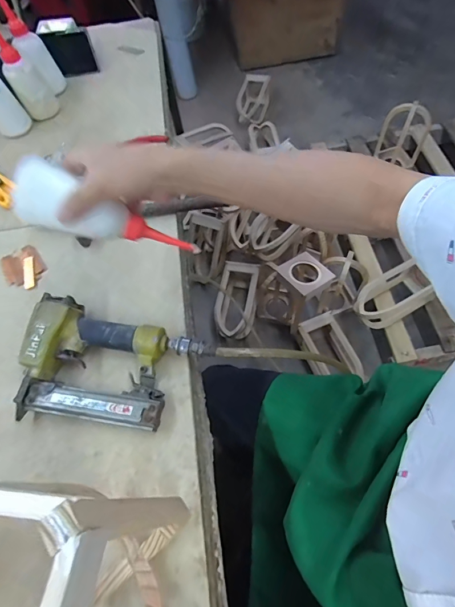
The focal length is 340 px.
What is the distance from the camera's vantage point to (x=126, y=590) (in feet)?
1.12

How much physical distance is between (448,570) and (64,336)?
1.483ft

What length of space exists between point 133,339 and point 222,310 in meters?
0.71

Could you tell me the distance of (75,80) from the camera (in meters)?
0.77

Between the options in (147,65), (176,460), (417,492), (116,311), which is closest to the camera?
(417,492)

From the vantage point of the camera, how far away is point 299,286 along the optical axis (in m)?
0.93

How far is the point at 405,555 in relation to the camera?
0.888 feet

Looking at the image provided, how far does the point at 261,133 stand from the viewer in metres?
1.63

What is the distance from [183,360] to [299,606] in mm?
412

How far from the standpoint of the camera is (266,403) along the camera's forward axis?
0.53m

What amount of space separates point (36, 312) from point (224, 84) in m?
1.99

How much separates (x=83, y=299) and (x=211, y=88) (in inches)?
71.80

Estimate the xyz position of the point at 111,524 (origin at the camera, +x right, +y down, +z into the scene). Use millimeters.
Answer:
(-59, 114, 179)

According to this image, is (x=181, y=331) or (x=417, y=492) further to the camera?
(x=181, y=331)

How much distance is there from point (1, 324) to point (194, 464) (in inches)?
13.33

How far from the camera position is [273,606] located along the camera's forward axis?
498 millimetres

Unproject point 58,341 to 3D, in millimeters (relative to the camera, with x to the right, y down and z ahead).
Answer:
(-210, 48, 442)

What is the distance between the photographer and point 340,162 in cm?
29.7

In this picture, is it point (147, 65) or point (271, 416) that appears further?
point (147, 65)

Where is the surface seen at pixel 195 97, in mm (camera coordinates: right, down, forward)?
(-166, -1102, 1850)

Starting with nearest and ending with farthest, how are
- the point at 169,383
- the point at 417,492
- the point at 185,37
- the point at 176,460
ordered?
the point at 417,492
the point at 176,460
the point at 169,383
the point at 185,37

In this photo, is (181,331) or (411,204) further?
(181,331)

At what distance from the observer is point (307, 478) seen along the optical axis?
42.9 centimetres
